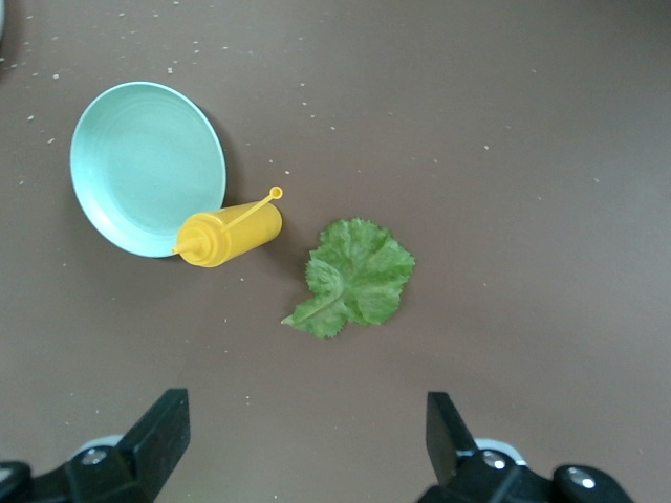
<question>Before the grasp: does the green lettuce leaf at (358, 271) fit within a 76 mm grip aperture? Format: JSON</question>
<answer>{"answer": false}</answer>
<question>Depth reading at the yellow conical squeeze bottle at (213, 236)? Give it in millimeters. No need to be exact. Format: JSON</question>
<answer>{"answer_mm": 329}</answer>
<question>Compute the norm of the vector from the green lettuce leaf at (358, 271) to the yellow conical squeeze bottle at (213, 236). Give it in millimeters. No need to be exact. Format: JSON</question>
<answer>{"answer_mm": 182}</answer>
